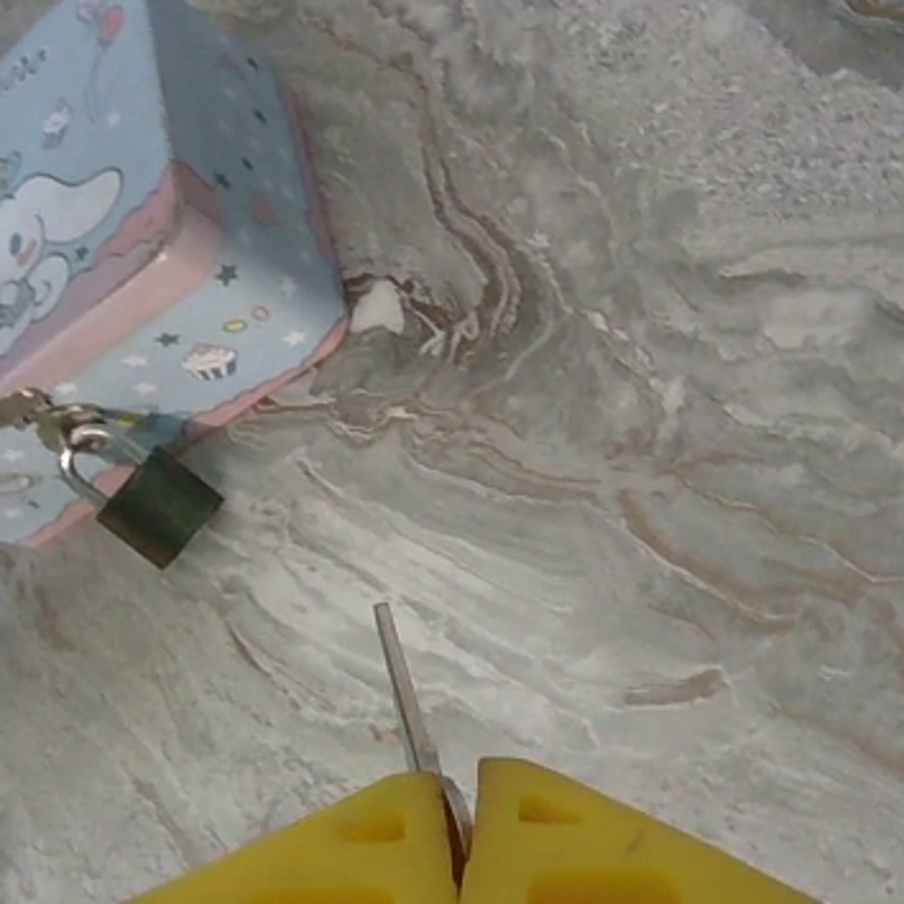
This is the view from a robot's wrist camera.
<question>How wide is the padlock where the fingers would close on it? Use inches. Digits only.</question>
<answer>1.2</answer>
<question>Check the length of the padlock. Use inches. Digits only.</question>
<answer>1.9</answer>
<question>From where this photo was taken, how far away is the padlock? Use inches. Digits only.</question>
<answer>12.1</answer>
